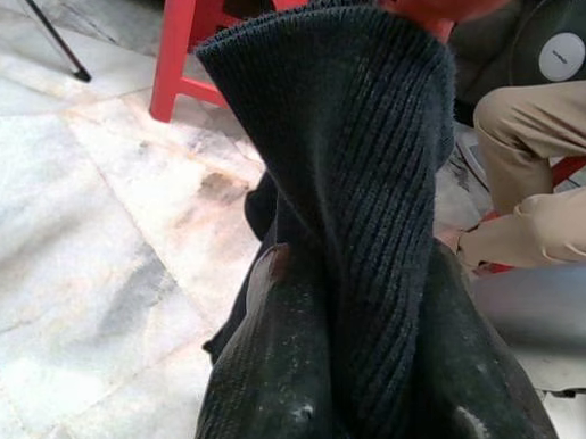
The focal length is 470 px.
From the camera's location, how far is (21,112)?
106.5cm

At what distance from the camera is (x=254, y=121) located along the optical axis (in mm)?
77

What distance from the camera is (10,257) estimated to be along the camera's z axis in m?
0.868

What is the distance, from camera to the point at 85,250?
911mm

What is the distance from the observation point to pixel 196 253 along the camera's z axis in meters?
0.969

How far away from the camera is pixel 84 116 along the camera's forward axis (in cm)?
110.2

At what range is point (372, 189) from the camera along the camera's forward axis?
0.200 ft

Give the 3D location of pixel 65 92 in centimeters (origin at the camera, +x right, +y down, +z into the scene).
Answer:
(-54.0, -30.2, 113.1)

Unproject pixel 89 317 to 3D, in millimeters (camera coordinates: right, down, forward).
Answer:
(-365, 178, 838)

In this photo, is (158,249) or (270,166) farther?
(158,249)

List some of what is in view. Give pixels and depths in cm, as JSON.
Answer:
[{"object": "red plastic stool", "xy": [180, 32], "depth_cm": 99.0}]

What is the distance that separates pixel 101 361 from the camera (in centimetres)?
80.1

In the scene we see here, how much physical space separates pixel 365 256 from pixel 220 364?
0.080ft

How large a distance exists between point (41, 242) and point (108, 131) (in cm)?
32.3

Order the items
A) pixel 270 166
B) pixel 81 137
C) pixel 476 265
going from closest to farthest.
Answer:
pixel 270 166
pixel 476 265
pixel 81 137

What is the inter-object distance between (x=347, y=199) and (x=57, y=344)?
0.873m

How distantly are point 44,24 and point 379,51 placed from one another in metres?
1.204

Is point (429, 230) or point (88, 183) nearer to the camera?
point (429, 230)
